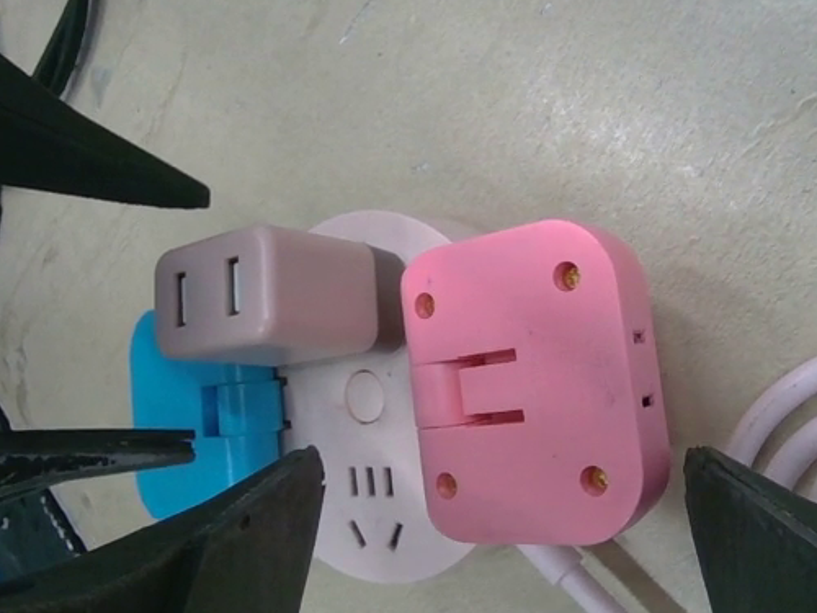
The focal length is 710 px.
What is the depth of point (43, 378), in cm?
33.7
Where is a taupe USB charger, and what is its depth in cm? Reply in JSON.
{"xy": [267, 296], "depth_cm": 14.4}
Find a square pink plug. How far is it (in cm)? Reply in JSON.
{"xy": [533, 383], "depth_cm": 14.3}
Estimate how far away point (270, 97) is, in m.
0.250
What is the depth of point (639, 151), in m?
0.179
